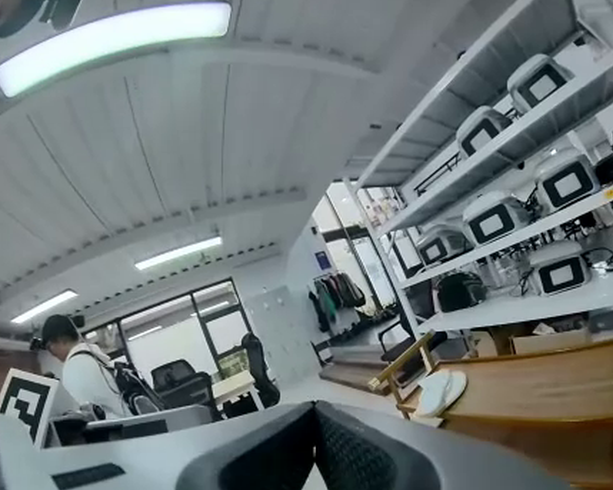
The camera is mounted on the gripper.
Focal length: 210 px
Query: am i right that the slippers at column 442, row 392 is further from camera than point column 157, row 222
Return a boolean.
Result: False
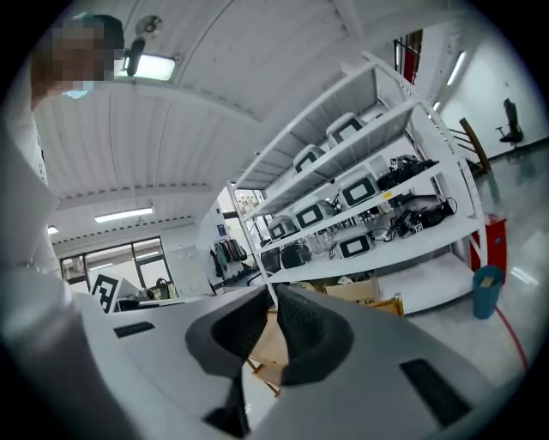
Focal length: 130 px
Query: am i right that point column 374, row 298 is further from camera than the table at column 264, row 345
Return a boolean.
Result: True
